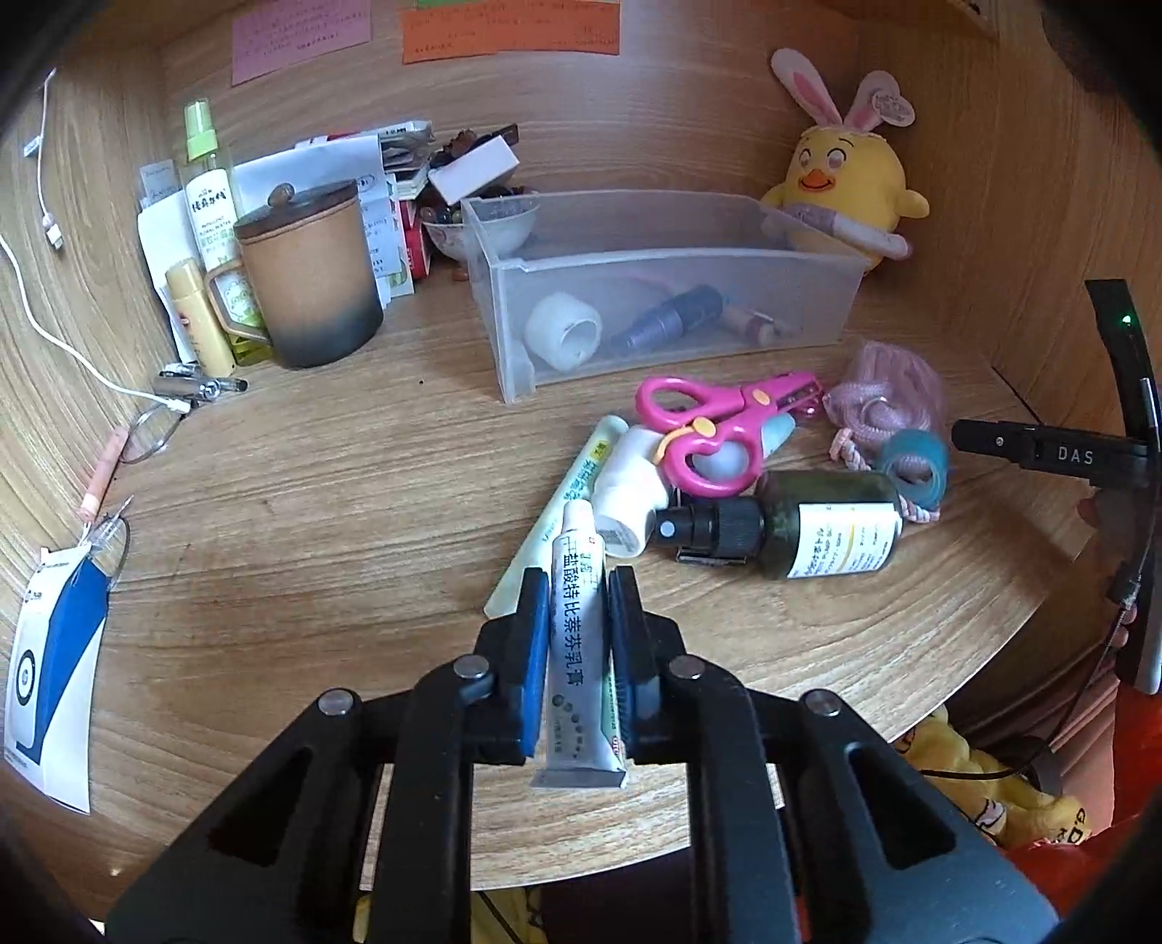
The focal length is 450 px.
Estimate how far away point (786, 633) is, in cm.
14.6
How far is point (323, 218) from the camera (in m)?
0.202
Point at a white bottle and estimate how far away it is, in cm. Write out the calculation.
Position in the image: (631, 489)
Edges: (599, 475), (662, 509)
Apparent span = √((662 - 599)² + (509 - 475)²) = 72 px
Physical span ≈ 2.6 cm
Depth = focal length × physical span / apparent span = 450 × 2.6 / 72 = 16.2 cm
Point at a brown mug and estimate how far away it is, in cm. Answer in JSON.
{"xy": [304, 244], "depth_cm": 20.4}
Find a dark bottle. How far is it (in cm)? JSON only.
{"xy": [805, 522], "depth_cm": 13.4}
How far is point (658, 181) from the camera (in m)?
0.418
